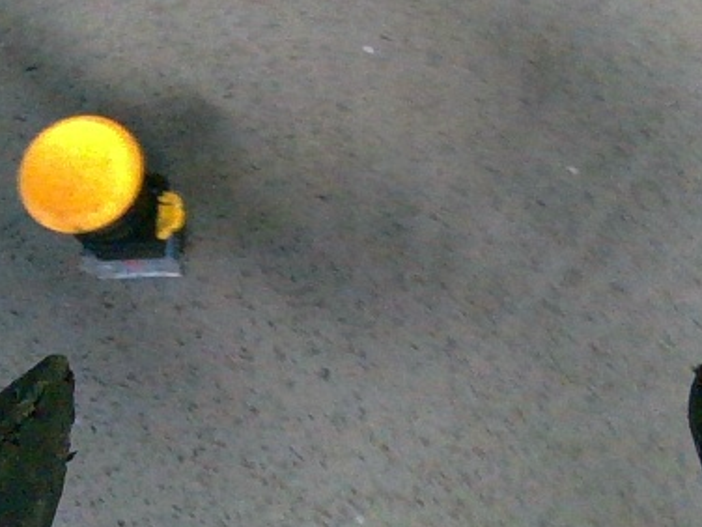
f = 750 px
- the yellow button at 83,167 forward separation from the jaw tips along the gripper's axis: 13.0 cm
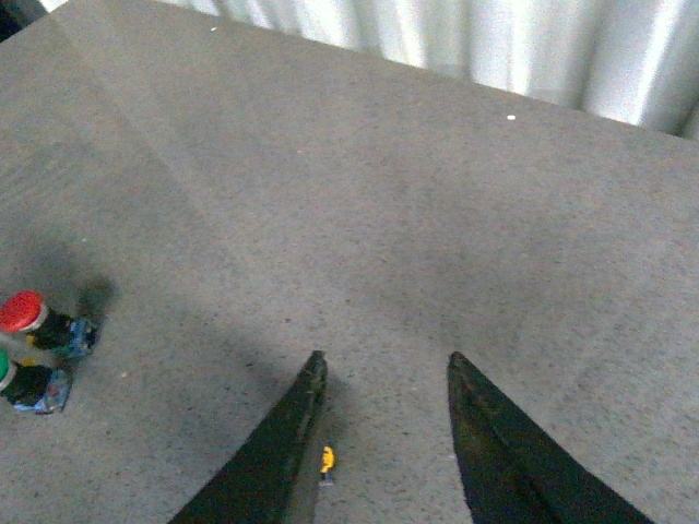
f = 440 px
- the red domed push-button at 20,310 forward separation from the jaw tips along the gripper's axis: 20.9 cm
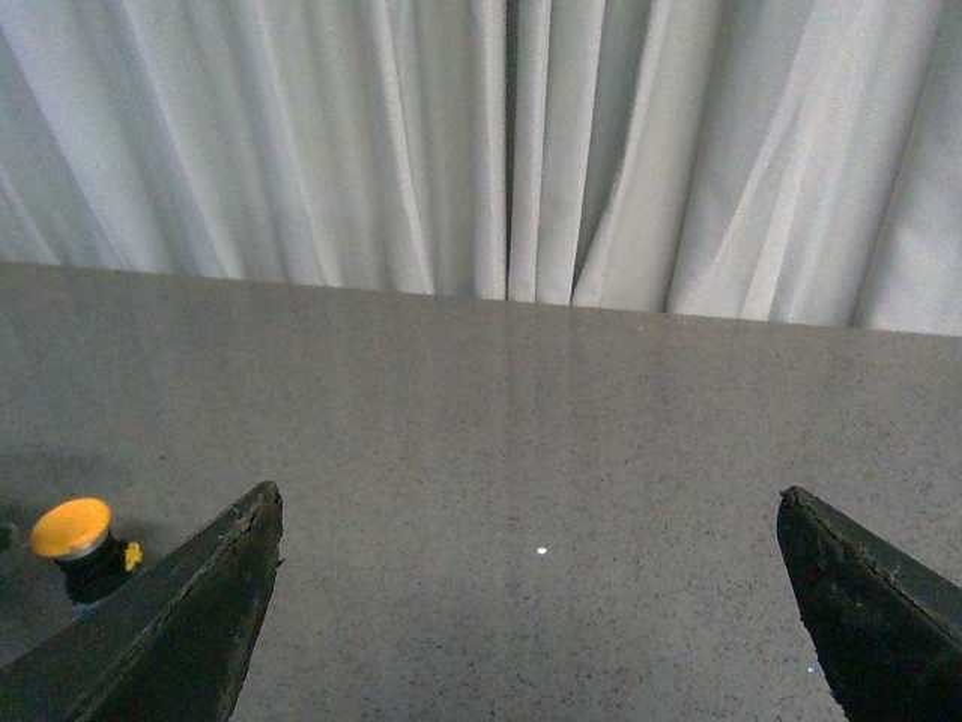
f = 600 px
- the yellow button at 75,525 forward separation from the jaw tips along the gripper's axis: 15.7 cm
